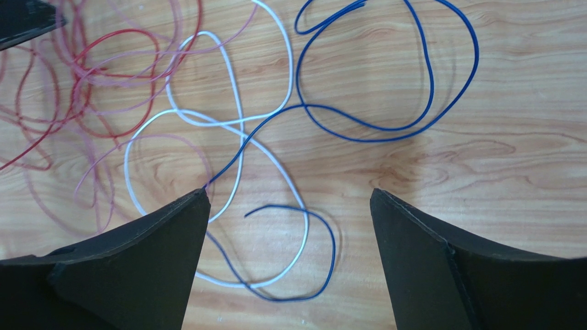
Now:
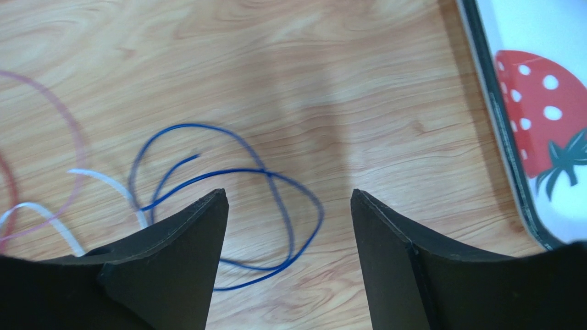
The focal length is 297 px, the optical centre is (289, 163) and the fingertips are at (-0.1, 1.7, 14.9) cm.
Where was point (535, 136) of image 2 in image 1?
out of view
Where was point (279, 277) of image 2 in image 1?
[399, 146]
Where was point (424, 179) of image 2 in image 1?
out of view
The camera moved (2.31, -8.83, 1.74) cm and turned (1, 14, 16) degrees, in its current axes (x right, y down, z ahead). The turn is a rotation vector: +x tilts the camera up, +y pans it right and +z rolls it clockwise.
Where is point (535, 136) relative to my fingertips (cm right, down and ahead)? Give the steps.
Same point in image 1: out of view, so can't triangulate
Depth by eye ≈ 16.1 cm
Right of the camera ≈ 13.5 cm
Down from the camera ≈ -1.5 cm
Offset = (right, down, depth) - fingertips = (13.5, -1.5, 16.1) - (-0.1, 1.7, 14.9) = (13.6, -3.2, 1.2) cm
Between the fingers? no
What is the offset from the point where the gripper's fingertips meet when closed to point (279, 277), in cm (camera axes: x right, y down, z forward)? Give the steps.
Same point in image 1: (399, 146)
Lens distortion: small
Without the rotation = (399, 146) rotated by (-1, -14, -16) degrees = (315, 134)
Parallax in y = 134 - 277 = -143 px
Pixels from centre = 134 - 163 = -29 px
Depth = (focal length · move down - pixels from centre · move ahead) / parallax = (297 · (-8.83) - (-29) · 1.74) / (-143) = (-2622.51 - (-50.46)) / (-143) = -2572.05 / (-143) = 18.0 cm
Right of the camera = (x - centre x) · depth / focal length = (279 - 289) · 18.0 / 297 = -0.6 cm
Down from the camera = (y - centre y) · depth / focal length = (277 - 163) · 18.0 / 297 = 6.9 cm
Offset = (right, down, depth) - fingertips = (-0.6, 6.9, 18.0) - (-0.1, 1.7, 14.9) = (-0.5, 5.2, 3.1) cm
Between the fingers? no
